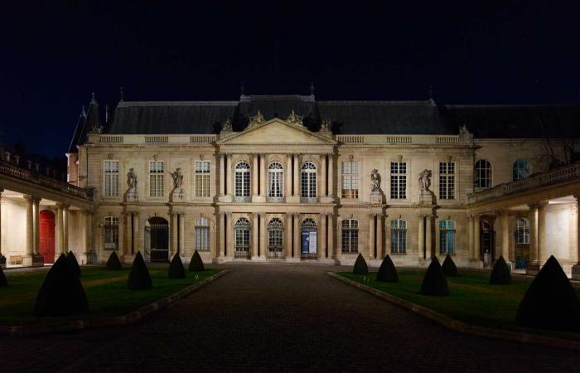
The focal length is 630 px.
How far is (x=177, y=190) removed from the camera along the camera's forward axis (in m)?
46.3

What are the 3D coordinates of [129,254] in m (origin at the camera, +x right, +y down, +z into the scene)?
(-11.79, 5.03, 46.31)

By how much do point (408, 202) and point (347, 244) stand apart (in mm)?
5341

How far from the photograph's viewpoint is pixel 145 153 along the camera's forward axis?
46.7 meters

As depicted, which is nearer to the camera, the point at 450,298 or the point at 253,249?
the point at 450,298

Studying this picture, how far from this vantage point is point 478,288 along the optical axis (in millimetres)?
22562

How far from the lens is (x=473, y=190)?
45.9 meters

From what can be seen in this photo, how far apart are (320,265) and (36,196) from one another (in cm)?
1811

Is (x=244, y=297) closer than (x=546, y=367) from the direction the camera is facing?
No

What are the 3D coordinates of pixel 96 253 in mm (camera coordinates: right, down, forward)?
(-14185, 4890, 46188)

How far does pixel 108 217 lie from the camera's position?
46.9 m

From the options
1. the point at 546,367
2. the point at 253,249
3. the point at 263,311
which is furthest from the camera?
the point at 253,249

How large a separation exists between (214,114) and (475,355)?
41.0 m

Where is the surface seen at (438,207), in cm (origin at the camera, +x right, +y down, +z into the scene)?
(1079, 153, 4572)

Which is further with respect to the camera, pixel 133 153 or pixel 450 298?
pixel 133 153

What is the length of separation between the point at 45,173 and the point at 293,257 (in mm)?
25020

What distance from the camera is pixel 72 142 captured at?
172 ft

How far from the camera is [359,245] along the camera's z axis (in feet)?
151

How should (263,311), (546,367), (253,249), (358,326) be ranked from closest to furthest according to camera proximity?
(546,367)
(358,326)
(263,311)
(253,249)

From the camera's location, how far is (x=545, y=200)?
3216 cm

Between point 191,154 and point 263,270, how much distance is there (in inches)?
626

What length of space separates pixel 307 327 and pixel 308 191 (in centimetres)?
3349

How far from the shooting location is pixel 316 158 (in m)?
45.7
